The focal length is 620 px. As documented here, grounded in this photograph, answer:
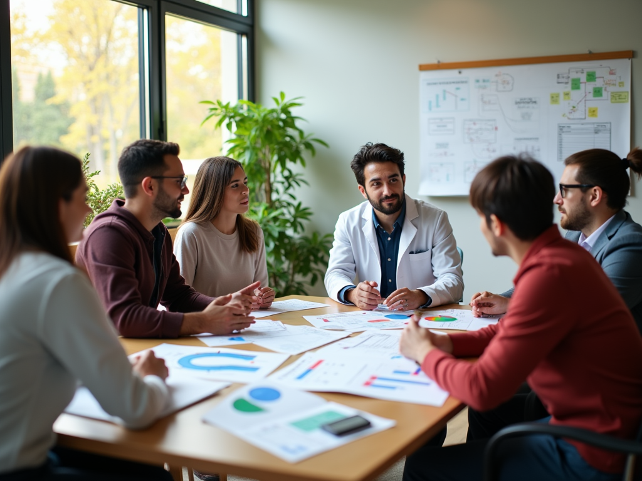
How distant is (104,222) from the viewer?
6.70 ft

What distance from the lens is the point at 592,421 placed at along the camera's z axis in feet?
4.40

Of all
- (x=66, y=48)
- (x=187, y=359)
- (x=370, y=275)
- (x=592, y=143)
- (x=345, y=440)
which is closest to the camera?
(x=345, y=440)

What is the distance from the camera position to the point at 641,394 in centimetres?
138

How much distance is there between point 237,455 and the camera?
1.14 m

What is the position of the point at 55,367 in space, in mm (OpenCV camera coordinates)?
(-540, 259, 1255)

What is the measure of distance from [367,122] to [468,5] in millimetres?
1081

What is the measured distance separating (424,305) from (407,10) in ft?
9.29

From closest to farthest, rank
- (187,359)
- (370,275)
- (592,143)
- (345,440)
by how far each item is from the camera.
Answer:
1. (345,440)
2. (187,359)
3. (370,275)
4. (592,143)

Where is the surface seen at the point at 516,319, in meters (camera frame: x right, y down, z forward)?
(0.42, 0.17, 1.34)

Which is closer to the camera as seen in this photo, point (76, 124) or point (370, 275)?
point (370, 275)

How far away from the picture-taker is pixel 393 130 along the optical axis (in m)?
4.63

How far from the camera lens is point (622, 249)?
2.13m

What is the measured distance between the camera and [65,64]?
11.6ft

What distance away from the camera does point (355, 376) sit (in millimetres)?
1555

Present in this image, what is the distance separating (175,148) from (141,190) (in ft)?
0.71

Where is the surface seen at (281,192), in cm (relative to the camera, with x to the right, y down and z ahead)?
(-32, -38, 493)

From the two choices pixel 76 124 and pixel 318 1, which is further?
pixel 318 1

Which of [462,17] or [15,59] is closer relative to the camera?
[15,59]

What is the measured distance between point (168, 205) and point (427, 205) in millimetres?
1350

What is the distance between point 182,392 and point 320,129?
362 cm

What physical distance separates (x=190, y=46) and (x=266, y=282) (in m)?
2.28

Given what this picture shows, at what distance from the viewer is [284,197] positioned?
4938 millimetres
